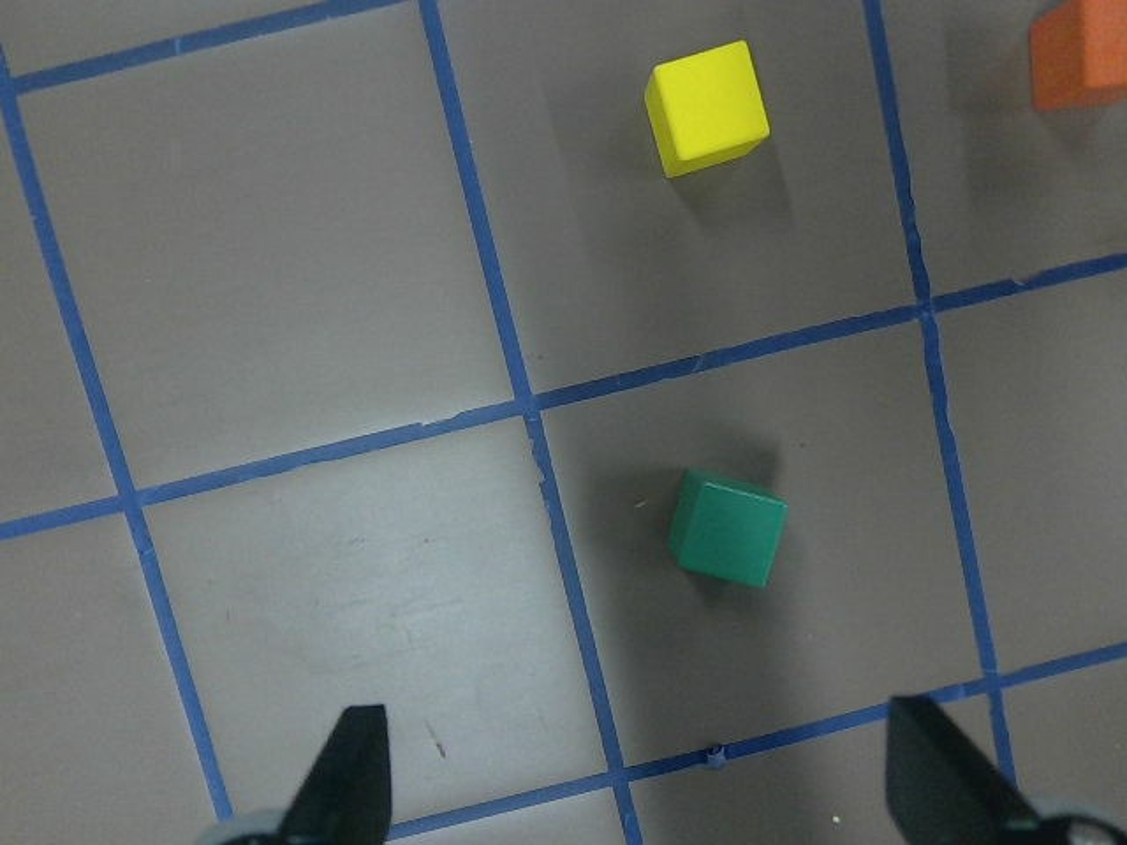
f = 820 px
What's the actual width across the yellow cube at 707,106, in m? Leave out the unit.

0.062

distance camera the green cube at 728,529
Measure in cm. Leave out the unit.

44.3

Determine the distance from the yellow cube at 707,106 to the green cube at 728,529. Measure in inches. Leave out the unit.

8.7

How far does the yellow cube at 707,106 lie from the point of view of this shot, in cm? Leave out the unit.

41.7

